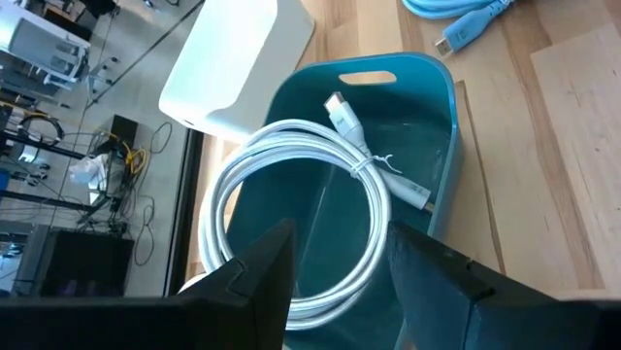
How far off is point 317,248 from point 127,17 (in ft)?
17.91

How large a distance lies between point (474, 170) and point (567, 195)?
0.177 ft

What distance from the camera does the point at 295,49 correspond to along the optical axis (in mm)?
367

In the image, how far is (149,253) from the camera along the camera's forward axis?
2.43 meters

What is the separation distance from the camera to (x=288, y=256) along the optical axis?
0.09m

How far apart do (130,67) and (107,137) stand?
120.8 centimetres

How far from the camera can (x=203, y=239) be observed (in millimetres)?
231

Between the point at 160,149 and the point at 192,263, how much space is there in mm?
2811

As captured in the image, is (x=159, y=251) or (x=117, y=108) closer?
(x=159, y=251)

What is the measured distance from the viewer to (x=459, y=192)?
22.4 cm

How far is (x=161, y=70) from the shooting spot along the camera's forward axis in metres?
3.43

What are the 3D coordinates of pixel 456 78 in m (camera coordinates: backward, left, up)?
(-0.248, -0.114, 0.079)

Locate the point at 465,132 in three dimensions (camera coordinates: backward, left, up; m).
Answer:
(-0.232, -0.113, 0.033)

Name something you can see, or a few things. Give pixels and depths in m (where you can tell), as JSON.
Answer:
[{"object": "coiled white cable", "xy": [320, 166]}, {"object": "teal bin", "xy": [426, 116], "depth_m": 0.240}]

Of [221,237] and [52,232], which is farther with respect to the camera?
[52,232]

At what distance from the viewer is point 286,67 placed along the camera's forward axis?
0.37m

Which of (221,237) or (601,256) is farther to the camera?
(221,237)

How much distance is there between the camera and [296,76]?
0.24 m
